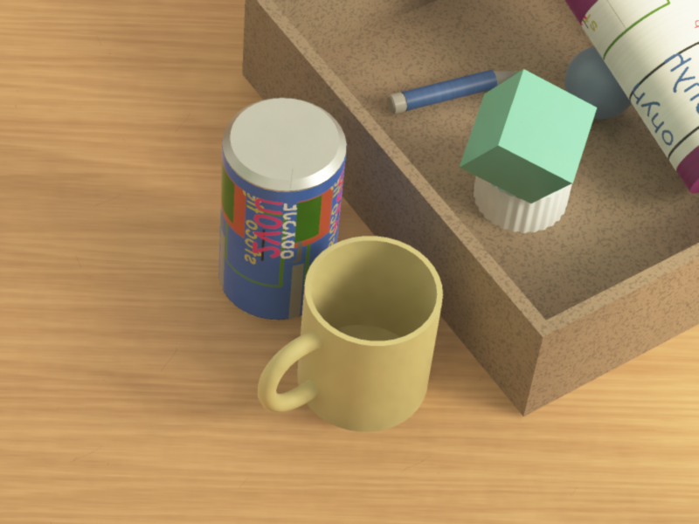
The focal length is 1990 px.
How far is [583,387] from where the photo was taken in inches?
44.01

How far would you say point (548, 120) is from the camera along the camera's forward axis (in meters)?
1.11

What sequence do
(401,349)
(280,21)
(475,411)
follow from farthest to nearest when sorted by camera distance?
(280,21) > (475,411) > (401,349)

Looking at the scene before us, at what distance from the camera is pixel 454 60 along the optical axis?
1.26 meters

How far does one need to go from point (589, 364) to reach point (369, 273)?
0.435 ft

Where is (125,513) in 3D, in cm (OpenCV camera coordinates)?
(-11.8, 13.3, 104.7)

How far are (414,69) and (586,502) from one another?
325mm

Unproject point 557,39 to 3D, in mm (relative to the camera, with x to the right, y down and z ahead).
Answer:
(134, -143, 1283)

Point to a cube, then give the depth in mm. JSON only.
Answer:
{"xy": [528, 137], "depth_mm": 1107}

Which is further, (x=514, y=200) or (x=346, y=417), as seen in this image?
(x=514, y=200)

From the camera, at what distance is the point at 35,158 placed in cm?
119.5

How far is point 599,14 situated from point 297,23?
18.9 cm

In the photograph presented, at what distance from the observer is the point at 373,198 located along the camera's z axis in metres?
1.16

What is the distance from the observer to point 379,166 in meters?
1.13

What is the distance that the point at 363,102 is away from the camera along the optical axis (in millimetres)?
1237

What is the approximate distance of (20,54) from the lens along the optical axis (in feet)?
4.09

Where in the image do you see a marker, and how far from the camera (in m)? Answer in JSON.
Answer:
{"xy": [446, 90], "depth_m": 1.234}

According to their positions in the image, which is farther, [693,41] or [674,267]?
[693,41]

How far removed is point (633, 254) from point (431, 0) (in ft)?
0.77
